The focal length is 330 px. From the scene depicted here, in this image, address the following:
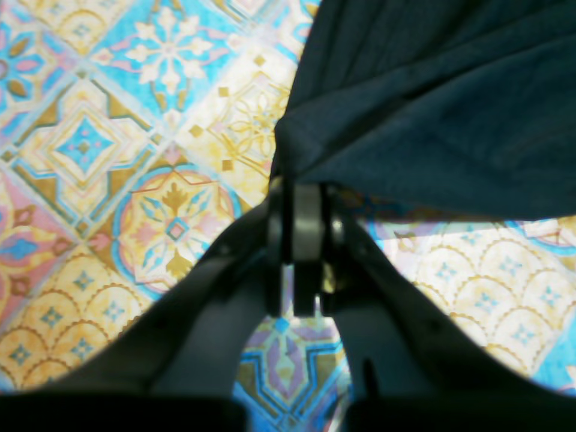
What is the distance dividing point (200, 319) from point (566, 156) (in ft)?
0.700

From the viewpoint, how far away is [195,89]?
0.744 feet

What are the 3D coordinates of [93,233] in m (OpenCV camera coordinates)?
(-0.126, 0.012, 0.218)

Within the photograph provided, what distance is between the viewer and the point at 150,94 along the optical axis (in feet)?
0.751

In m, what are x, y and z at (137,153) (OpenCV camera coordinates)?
(-0.101, -0.042, 0.223)

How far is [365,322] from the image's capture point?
76 mm

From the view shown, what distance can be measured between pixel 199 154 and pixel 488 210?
0.588 ft

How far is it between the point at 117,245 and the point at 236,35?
163mm

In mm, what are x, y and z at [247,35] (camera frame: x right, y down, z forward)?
(-28, -126, 229)

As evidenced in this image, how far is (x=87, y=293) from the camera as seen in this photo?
0.697 feet

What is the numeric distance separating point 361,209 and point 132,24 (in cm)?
20.9

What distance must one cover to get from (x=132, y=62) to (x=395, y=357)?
25.4 centimetres

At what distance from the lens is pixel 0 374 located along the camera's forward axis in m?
0.211

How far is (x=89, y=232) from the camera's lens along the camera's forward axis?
0.218m

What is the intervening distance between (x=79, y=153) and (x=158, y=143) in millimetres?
55

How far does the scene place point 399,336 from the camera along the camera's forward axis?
2.35 inches

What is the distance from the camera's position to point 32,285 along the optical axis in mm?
216

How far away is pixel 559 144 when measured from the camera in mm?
174
